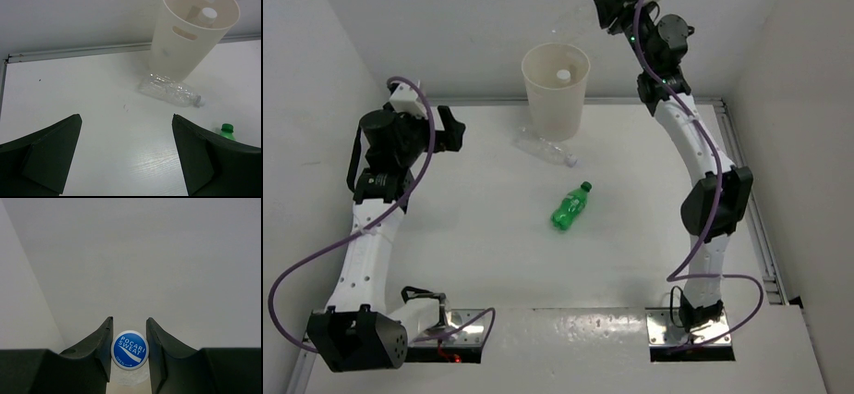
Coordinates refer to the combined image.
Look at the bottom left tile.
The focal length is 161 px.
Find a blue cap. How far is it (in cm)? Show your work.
Pixel: (129, 349)
Endpoints: (129, 330), (129, 370)
Size in pixels = 370 - 330 = 40 px
Real size ≈ 2.7 cm
Distance from the camera = focal length * real size / size in pixels = 161 * 2.7 / 40 = 10.9 cm
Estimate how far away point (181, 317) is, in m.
0.404
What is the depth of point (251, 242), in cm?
26.7
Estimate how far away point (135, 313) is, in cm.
48.9
